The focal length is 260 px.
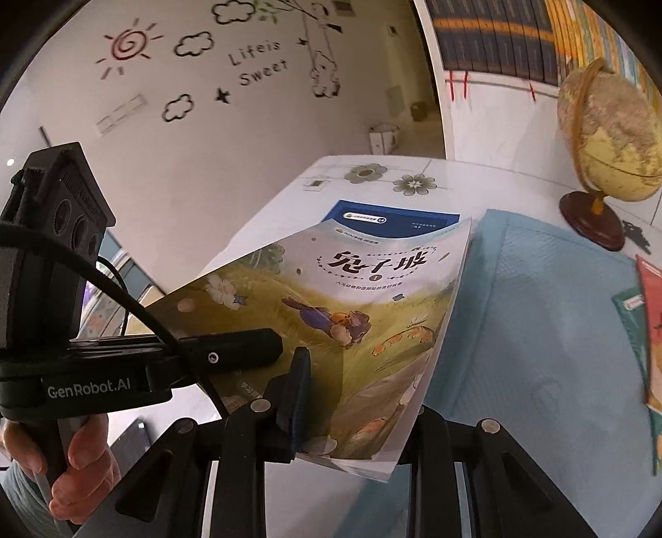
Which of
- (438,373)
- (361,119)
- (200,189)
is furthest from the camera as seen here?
(361,119)

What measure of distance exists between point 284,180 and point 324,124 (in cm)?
60.4

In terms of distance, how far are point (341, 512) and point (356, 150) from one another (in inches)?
93.43

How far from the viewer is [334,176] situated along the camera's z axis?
0.497 m

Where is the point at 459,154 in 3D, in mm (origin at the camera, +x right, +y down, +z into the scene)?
(246, -275, 402)

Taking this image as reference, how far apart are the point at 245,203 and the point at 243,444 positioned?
1455 mm

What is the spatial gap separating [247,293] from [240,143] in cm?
136.5

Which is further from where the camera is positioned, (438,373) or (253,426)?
(438,373)

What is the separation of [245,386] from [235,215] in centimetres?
136.2

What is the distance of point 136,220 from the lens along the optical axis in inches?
34.27

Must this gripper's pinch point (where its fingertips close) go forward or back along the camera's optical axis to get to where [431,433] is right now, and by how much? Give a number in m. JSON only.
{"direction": "back", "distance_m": 0.066}

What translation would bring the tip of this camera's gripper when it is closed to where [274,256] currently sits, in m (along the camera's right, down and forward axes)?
(-0.045, -0.064, 0.054)

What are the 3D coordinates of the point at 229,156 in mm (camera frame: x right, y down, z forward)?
(-553, -730, 1127)

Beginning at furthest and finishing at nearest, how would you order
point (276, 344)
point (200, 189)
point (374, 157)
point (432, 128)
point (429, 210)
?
1. point (432, 128)
2. point (200, 189)
3. point (374, 157)
4. point (429, 210)
5. point (276, 344)

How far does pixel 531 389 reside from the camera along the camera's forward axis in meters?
0.155

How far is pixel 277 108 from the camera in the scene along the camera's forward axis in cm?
123.7

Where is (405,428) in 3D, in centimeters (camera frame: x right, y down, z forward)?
(2.2, 4.1, 6.8)

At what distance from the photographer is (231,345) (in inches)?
4.16

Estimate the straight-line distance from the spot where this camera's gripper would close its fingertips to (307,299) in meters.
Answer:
0.048

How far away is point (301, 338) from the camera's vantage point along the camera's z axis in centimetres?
13.6

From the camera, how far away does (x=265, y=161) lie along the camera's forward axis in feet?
4.339

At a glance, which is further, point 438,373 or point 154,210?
point 154,210

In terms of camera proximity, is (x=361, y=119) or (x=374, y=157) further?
(x=361, y=119)

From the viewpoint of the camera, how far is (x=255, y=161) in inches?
49.78

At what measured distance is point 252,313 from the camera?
0.474 feet

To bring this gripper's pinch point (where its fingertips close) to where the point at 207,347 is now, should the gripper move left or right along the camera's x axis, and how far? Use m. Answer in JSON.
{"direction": "left", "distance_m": 0.056}

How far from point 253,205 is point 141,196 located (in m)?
0.656
